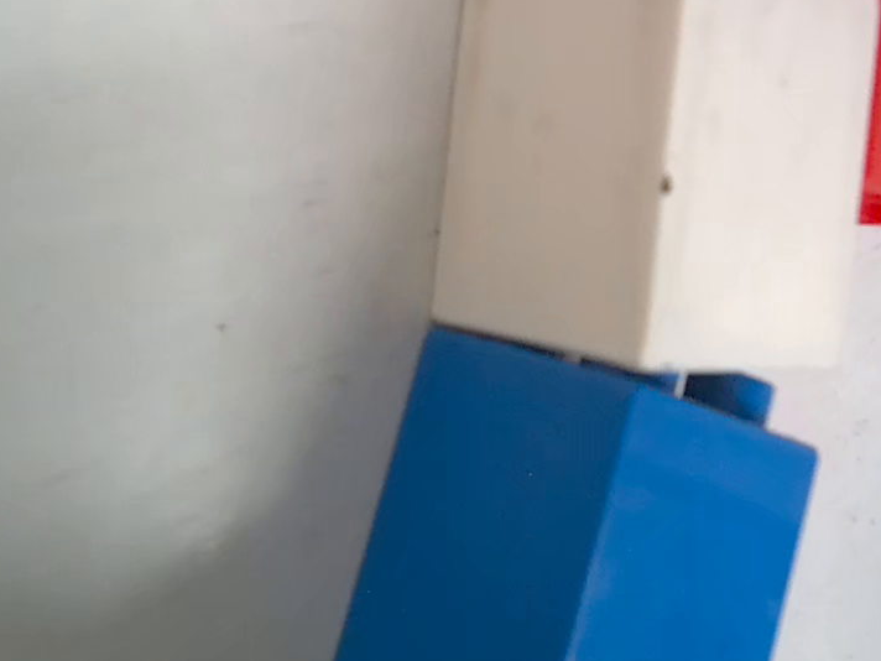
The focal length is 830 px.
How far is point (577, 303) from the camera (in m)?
0.078
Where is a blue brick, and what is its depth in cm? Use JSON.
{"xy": [556, 645], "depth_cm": 7.3}
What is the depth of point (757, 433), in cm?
8.3
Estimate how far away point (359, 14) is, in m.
0.083
